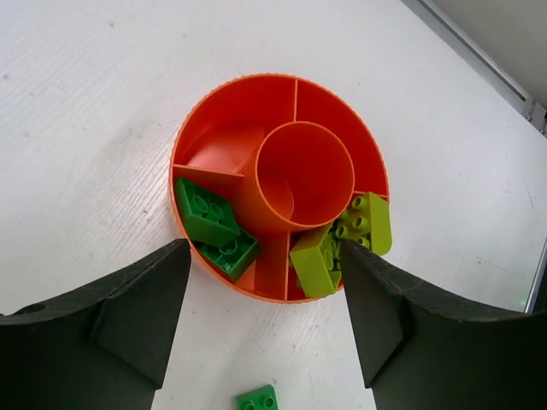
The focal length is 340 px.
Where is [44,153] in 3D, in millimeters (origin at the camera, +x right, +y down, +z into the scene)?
(-176, -43, 251)

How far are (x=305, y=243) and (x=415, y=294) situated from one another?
122mm

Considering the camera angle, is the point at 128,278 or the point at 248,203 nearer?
the point at 128,278

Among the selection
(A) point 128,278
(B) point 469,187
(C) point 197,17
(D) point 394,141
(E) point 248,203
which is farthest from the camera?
(B) point 469,187

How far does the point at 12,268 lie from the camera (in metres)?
0.23

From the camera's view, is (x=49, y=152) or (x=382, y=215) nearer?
(x=382, y=215)

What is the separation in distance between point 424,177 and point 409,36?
6.90 inches

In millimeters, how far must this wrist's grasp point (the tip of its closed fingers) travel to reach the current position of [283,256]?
59

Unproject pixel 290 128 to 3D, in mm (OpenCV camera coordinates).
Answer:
(8, -48, 197)

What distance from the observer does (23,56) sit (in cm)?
25.7

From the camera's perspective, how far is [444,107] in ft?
1.31

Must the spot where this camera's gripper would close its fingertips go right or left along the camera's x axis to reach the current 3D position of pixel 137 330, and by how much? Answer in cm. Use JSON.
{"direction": "left", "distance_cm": 3.4}

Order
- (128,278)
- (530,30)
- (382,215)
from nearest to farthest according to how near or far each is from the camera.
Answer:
1. (128,278)
2. (382,215)
3. (530,30)

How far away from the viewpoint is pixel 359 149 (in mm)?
249

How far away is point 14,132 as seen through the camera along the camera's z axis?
0.25 m

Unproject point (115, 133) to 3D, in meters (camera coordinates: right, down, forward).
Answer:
(-0.130, -0.062, 0.271)

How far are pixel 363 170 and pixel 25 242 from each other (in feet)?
0.83

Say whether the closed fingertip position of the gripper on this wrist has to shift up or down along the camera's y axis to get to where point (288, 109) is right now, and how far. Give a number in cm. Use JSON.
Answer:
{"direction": "up", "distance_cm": 8.5}

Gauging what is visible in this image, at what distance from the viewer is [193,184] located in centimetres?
21.0

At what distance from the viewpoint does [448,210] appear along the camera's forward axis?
376mm

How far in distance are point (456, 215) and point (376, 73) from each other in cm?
18.5

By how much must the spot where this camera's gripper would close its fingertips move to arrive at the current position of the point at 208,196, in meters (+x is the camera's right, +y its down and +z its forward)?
(-0.039, -0.025, 0.070)

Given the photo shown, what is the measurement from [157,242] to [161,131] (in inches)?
3.67

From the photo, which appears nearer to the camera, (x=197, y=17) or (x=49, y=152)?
(x=49, y=152)

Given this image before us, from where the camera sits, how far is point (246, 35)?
1.066 ft

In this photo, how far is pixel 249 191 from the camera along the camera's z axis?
19.3 centimetres

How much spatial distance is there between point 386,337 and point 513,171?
0.44 meters
